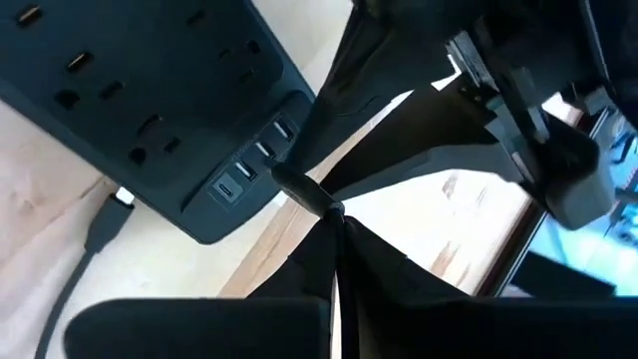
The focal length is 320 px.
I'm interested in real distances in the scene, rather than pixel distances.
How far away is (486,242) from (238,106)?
0.384 meters

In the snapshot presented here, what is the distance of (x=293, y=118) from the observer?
0.573ft

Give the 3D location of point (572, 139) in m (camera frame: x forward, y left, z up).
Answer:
(0.131, -0.105, 0.016)

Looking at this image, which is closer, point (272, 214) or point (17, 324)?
point (17, 324)

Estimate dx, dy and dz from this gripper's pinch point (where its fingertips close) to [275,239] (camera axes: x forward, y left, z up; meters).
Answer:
(0.117, 0.039, -0.024)

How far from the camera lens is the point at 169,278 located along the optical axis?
0.190 meters

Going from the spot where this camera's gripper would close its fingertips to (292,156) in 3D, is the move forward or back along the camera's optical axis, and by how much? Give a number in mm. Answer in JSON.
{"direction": "forward", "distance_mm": 28}

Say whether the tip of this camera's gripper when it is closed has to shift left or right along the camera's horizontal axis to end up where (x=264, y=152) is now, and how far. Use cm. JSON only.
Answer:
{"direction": "left", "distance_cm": 3.8}

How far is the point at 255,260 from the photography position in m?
0.222

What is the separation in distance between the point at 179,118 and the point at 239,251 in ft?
0.336

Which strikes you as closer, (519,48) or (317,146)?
(519,48)

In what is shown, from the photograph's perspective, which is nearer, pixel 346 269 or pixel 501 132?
pixel 346 269

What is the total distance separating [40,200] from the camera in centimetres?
14.5

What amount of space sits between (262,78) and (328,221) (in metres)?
0.093

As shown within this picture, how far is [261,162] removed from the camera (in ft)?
0.562

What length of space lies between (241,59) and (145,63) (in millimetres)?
41

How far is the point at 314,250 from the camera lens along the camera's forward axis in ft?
0.254

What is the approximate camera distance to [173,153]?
0.145m

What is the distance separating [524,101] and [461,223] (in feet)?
0.932

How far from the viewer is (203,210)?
161mm

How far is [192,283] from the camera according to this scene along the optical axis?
0.200m

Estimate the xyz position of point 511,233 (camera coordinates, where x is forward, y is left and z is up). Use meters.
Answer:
(0.453, -0.275, -0.078)

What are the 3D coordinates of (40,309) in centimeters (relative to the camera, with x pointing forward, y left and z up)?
(15.7, 13.6, -6.4)

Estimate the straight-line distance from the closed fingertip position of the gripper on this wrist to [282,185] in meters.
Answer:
0.035

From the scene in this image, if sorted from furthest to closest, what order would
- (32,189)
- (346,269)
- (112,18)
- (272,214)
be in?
(272,214) > (32,189) > (112,18) > (346,269)

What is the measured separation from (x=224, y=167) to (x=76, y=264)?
0.089 m

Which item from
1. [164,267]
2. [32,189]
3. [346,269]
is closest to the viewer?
[346,269]
